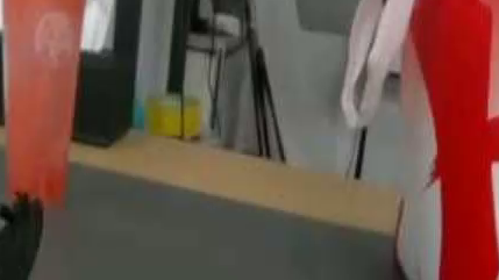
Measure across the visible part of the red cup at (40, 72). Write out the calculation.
Physical size ≈ 6.7 cm
Edge pixels: (5, 73), (78, 71)
Size in pixels = √((78 − 5)² + (73 − 71)²) = 73 px
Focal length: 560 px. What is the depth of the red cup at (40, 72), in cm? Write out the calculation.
Distance = focal length × physical size / size in pixels = 560 × 6.7 / 73 = 51.4 cm
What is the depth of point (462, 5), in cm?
32.1
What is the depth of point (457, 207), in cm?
33.2
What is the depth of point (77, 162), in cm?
70.2
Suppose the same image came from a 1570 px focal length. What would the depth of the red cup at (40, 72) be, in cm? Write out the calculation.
Distance = focal length × physical size / size in pixels = 1570 × 6.7 / 73 = 144.1 cm
